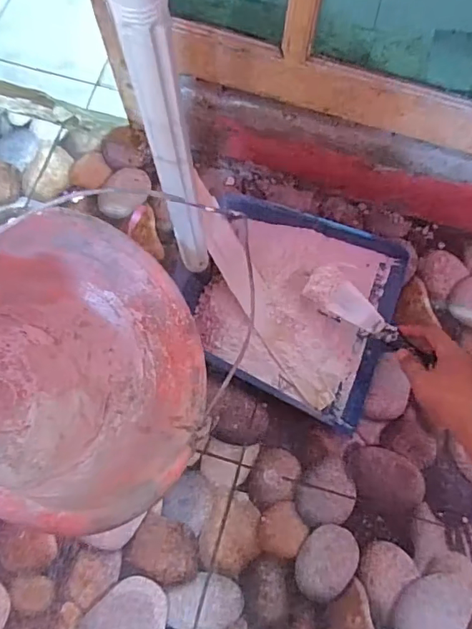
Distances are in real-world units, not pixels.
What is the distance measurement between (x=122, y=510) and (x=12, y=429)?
17.7cm

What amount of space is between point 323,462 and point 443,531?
16.4 centimetres

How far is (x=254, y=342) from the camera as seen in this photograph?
62.9 cm

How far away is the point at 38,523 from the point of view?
0.301m

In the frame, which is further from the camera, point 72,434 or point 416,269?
point 416,269

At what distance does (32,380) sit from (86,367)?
54mm

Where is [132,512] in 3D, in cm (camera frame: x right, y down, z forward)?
(-7.5, 14.4, 35.3)

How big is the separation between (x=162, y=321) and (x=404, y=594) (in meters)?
0.431

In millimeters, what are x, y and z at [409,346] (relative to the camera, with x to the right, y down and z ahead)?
(206, 38, 575)

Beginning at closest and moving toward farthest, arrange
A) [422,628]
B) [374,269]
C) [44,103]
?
1. [422,628]
2. [374,269]
3. [44,103]

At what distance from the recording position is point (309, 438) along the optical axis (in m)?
0.614

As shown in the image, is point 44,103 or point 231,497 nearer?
point 231,497

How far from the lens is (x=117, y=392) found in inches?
19.35

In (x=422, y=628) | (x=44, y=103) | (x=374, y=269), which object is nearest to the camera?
(x=422, y=628)

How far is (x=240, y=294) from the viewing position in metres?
0.637

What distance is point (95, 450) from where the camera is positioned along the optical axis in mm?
458

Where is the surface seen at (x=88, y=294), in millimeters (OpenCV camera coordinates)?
(-142, -19, 468)

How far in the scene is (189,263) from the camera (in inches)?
23.23

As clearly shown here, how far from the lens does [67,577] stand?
1.890 feet

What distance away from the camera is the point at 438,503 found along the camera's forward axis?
0.598 m

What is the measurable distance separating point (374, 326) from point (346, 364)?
0.069m

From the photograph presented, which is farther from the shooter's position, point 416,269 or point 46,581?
point 416,269

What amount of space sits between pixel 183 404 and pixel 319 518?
0.266 metres
